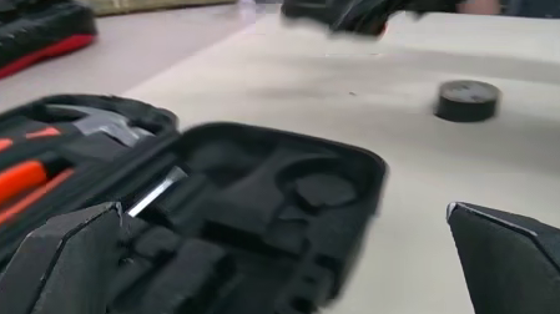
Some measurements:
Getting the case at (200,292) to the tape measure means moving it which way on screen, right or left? right
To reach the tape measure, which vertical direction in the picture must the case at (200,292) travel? up
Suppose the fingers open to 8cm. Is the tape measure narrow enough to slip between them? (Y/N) Y
